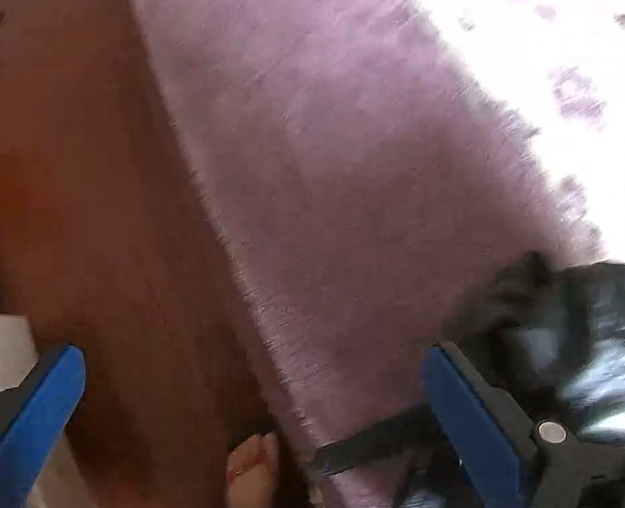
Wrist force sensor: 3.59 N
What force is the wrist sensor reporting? 3.59 N
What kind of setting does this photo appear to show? It appears to be indoors, with bright light falling across part of the scene.
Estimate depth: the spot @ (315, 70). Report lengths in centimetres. 30.7 centimeters
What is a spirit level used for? It is used to check whether a surface is perfectly horizontal or vertical.
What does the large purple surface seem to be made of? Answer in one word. Fabric
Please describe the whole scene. A soft purple surface runs diagonally through the view, with a reddish-brown area on the left and bright light in the upper right. A shiny black item lies at the lower right, and part of a person's foot shows at the bottom. Two blue-padded gripper fingers reach in from the sides.
